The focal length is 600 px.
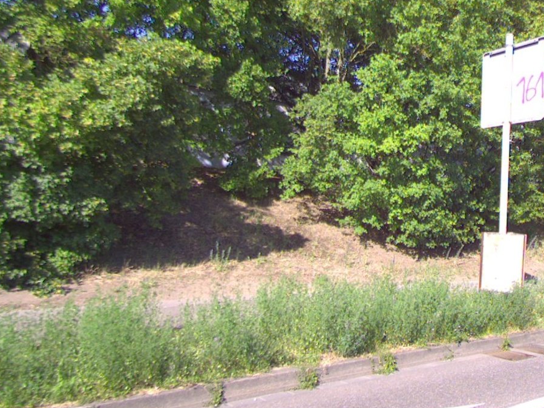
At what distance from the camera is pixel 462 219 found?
47.2ft

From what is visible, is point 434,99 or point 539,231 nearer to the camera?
point 434,99

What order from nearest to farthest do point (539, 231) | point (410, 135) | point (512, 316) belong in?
point (512, 316)
point (410, 135)
point (539, 231)

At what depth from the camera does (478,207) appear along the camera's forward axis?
14.9 metres

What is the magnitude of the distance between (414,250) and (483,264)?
209 inches

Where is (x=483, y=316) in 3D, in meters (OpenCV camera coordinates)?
(2.76, 1.39, 7.36)

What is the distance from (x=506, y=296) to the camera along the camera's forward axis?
7.94 m

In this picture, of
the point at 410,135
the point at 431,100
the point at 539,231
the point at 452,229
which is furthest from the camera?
the point at 539,231

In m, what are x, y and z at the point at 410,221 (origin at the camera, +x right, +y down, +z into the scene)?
(3.30, 0.39, 13.57)

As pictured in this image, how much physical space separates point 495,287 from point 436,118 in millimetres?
5337

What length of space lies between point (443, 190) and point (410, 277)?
2.27 meters

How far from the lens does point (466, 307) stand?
6975mm

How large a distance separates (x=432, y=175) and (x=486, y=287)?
20.4 ft

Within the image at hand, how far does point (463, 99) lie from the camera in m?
11.7

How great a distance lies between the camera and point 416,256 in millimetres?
13909

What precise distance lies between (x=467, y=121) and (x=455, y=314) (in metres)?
6.72

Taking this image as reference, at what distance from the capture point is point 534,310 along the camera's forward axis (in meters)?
7.95

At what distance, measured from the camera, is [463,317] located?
700 centimetres

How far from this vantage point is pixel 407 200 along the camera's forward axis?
1344 centimetres

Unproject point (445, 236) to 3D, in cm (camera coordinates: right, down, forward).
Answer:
(480, 85, 1573)

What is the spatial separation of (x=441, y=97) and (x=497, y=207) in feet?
14.0

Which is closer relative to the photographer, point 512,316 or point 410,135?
point 512,316
